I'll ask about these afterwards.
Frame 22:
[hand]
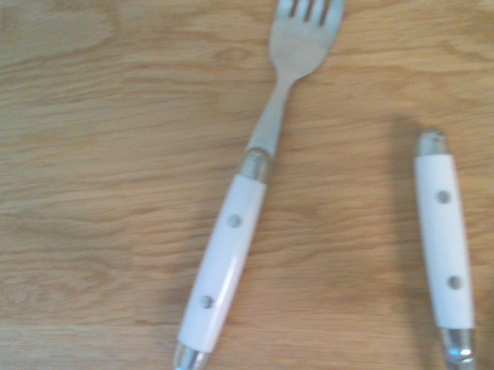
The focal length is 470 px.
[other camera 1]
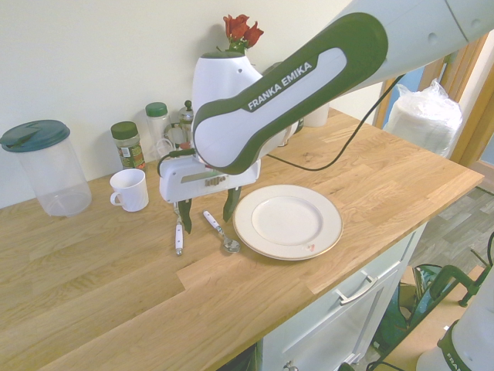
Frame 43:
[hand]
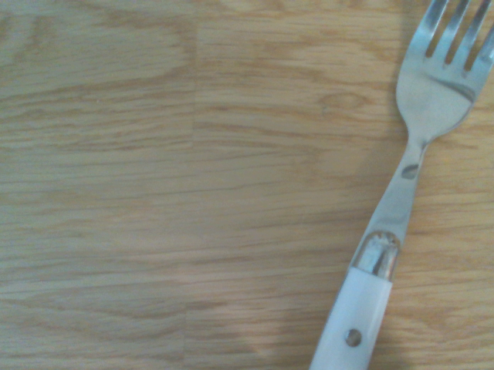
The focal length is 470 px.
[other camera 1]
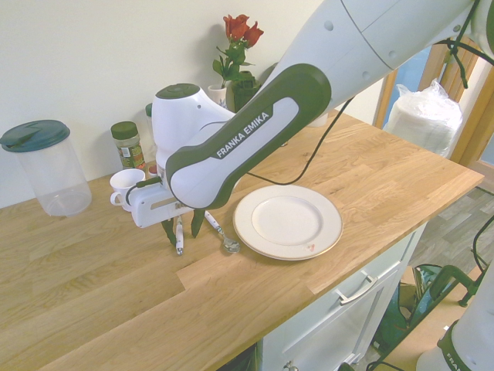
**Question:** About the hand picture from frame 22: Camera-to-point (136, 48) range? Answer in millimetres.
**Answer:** 213

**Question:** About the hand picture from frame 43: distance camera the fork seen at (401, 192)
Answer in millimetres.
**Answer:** 147

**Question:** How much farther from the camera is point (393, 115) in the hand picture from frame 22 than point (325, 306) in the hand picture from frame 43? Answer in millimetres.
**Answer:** 44

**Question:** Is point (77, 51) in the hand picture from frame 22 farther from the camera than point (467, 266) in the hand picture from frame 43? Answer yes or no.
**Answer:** Yes

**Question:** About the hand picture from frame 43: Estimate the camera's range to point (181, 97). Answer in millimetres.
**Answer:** 163

